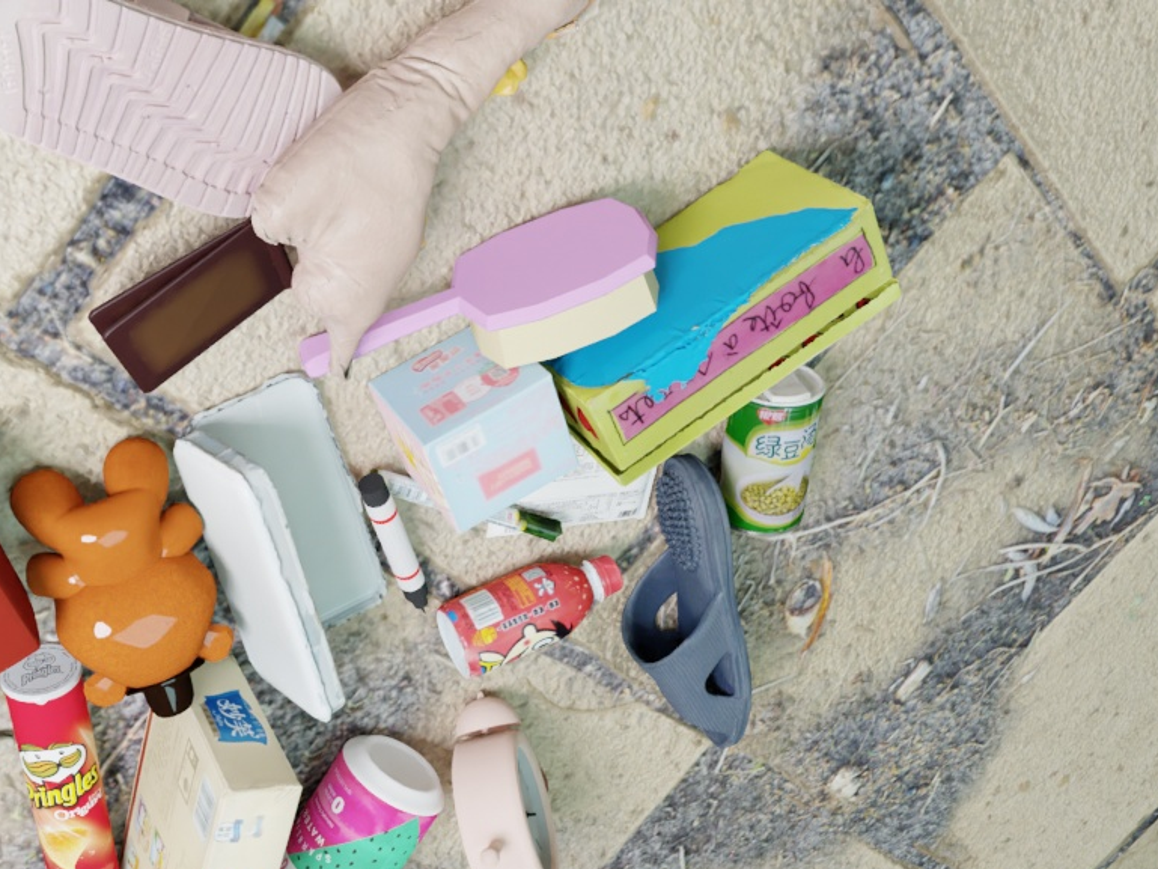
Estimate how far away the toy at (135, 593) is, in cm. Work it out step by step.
Opposite edges: (105, 457), (190, 706)
Real size parallel to the image plane ≈ 16.3 cm
Apparent size = √((190 - 105)² + (706 - 457)²) = 263 px
Focal length ≈ 1380 px
Depth = focal length · real size / apparent size = 1380 · 16.3 / 263 = 85.5 cm
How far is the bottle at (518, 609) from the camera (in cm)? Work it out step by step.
Opposite edges: (445, 647), (619, 567)
Real size parallel to the image plane ≈ 14.2 cm
Apparent size = √((619 - 445)² + (647 - 567)²) = 192 px
Depth = focal length · real size / apparent size = 1380 · 14.2 / 192 = 102.1 cm
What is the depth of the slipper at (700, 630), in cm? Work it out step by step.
Opposite edges: (678, 455), (719, 746)
Real size parallel to the image plane ≈ 22.8 cm
Apparent size = √((719 - 678)² + (746 - 455)²) = 294 px
Depth = focal length · real size / apparent size = 1380 · 22.8 / 294 = 107.0 cm
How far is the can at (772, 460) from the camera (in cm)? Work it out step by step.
Opposite edges: (802, 365), (772, 534)
Real size parallel to the image plane ≈ 12.8 cm
Apparent size = √((802 - 772)² + (534 - 365)²) = 172 px
Depth = focal length · real size / apparent size = 1380 · 12.8 / 172 = 102.7 cm
